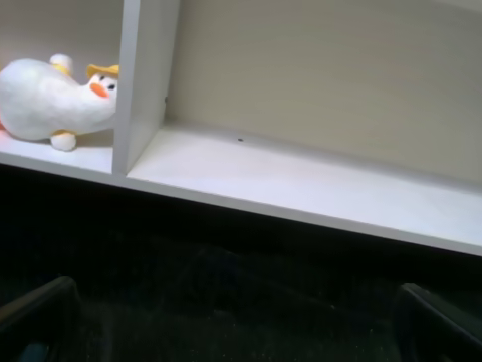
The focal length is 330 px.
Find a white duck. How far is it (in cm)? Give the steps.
Location: (48, 99)
Endpoints: (18, 136), (33, 60)
Size in pixels = √((33 - 18)² + (136 - 60)²) = 77 px
Real size ≈ 7.0 cm
Depth = focal length × real size / size in pixels = 330 × 7.0 / 77 = 30.0 cm
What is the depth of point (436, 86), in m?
0.46
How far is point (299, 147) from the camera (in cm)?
48.3
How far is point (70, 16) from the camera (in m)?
0.40
